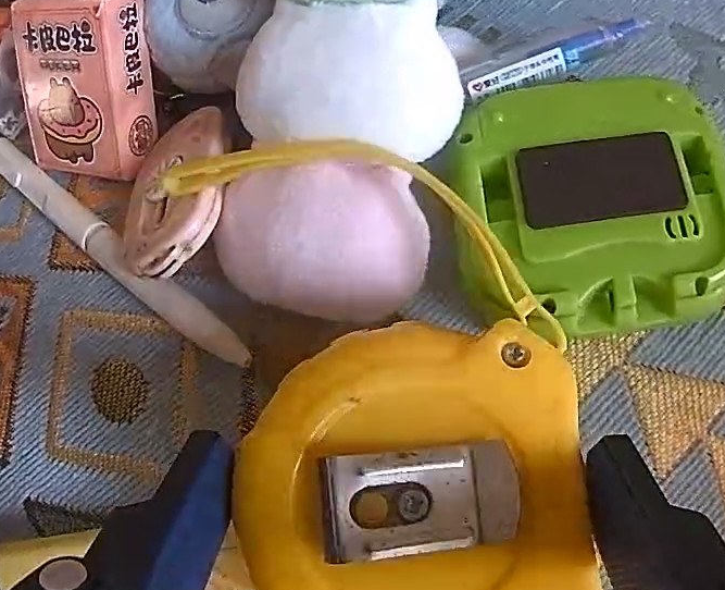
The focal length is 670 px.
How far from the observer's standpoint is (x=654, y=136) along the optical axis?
0.161 metres

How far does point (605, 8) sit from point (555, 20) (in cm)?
1.9

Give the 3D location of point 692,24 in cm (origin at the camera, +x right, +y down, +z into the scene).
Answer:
(11.2, -9.2, 19.6)

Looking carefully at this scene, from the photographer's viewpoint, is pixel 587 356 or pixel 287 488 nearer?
pixel 287 488

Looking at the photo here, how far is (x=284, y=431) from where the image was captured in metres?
0.112

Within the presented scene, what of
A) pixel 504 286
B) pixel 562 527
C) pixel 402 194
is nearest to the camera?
pixel 562 527

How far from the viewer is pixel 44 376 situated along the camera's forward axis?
0.195 meters

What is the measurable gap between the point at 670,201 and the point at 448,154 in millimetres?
60

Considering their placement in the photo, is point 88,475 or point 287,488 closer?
point 287,488

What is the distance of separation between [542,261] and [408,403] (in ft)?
0.211

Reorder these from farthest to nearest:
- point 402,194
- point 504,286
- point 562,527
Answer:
point 402,194 → point 504,286 → point 562,527

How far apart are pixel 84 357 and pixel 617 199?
0.525 feet

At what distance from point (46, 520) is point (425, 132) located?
157 mm

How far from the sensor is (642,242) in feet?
0.504

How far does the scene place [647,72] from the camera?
192mm

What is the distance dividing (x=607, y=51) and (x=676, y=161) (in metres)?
0.060

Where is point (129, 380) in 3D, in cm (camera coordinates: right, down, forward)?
(-6.9, 2.5, 18.9)

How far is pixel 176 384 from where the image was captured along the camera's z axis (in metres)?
0.185

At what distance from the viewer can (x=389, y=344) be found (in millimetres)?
116

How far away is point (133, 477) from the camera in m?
0.178

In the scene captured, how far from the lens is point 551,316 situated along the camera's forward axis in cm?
15.2

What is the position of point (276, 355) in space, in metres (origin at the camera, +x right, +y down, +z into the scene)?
(-0.024, 0.017, 0.183)

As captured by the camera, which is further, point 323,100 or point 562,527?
point 323,100
